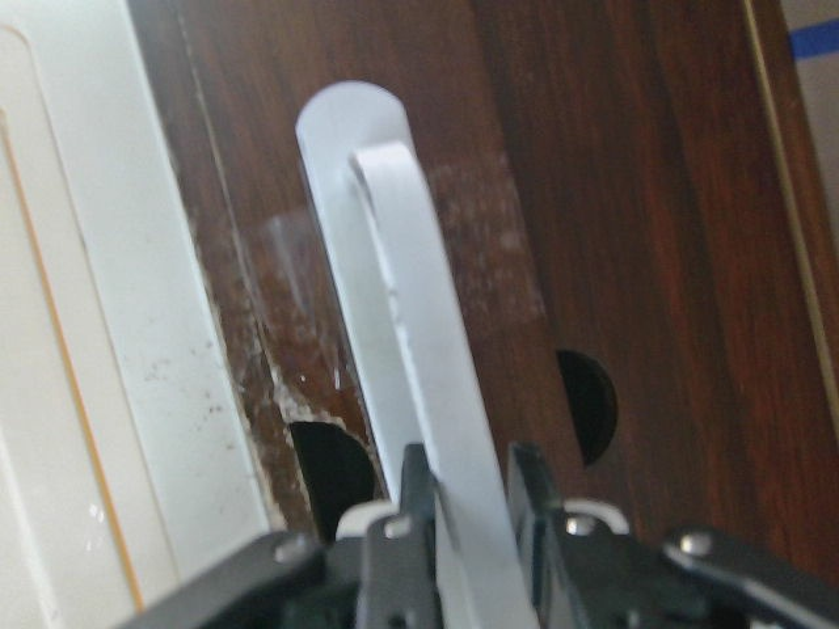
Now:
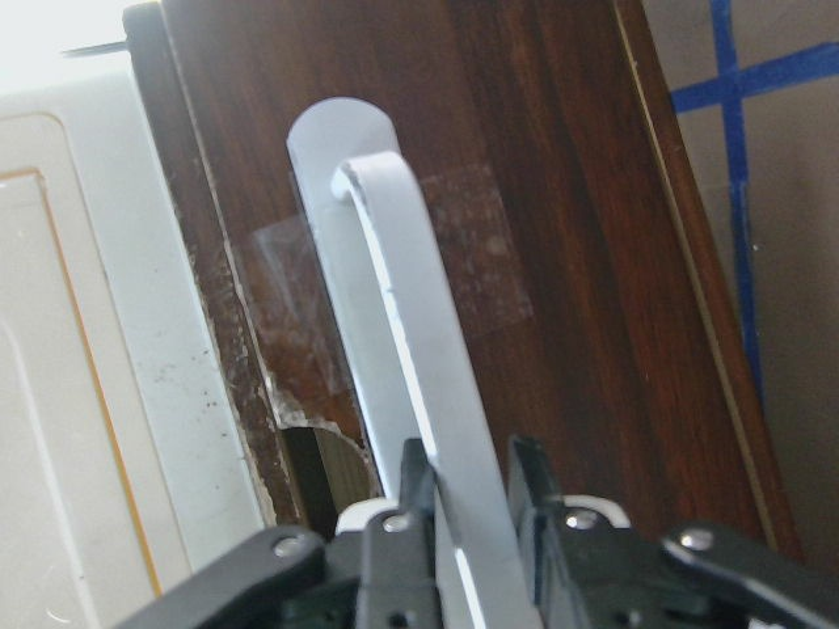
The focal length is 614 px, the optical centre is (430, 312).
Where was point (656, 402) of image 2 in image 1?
[751, 416]
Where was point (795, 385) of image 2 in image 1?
out of view
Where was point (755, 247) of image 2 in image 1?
out of view
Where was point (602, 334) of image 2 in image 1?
[692, 333]
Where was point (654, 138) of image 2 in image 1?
[767, 90]
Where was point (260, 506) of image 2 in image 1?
hidden
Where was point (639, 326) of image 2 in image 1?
[736, 324]
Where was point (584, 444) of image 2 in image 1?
[664, 465]
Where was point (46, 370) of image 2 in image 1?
[9, 363]
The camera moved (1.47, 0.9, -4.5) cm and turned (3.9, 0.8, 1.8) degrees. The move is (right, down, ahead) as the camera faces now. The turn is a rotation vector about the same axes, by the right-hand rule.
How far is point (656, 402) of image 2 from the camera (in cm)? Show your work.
In image 1: (751, 416)
Lens distortion: small
Without the rotation = (751, 416) rotated by (-3.9, -0.8, -1.8) degrees = (748, 448)
Disparity in x = 748 - 656 = 92 px
Pixels from centre = 748 - 430 = 318 px
Depth = (focal length * move right - pixels from centre * move ahead) / disparity = (614 * 1.47 - 318 * (-4.5)) / 92 = (902.58 - (-1431)) / 92 = 2333.58 / 92 = 25.4 cm
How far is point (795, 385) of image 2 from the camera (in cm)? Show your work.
In image 1: out of view, so can't triangulate
Depth by eye ~ 24.5 cm
